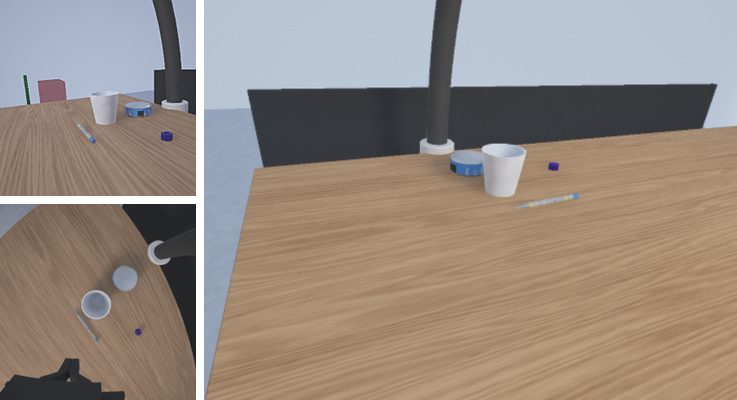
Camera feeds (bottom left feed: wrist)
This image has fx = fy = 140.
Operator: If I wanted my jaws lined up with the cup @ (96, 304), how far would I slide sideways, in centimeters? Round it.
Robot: 2 centimeters to the right
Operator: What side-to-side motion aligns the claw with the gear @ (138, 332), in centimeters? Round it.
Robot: 18 centimeters to the right
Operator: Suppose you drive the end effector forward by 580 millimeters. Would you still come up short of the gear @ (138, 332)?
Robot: no
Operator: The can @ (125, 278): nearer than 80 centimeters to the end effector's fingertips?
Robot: yes
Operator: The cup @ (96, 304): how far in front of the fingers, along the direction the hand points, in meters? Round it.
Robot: 0.35 meters
